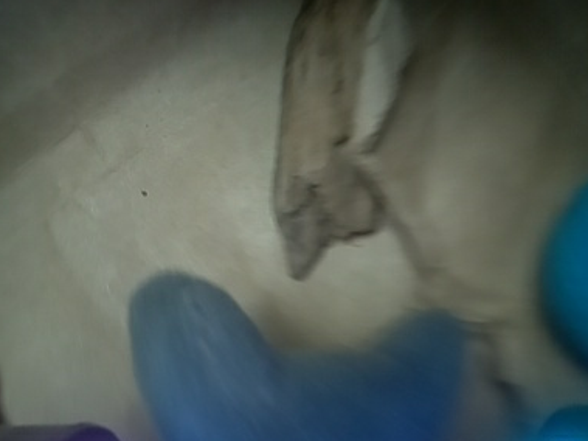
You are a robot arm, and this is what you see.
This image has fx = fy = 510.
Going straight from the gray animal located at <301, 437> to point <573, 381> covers 6.4 centimeters.
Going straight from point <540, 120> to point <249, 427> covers 8.6 centimeters.
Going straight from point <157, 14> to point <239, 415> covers 8.7 centimeters.
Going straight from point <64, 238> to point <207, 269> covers 3.3 centimeters.
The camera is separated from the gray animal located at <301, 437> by 6.9 centimeters.
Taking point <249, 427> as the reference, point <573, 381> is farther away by 3.1 centimeters.
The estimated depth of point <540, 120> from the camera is 10.8 centimeters.
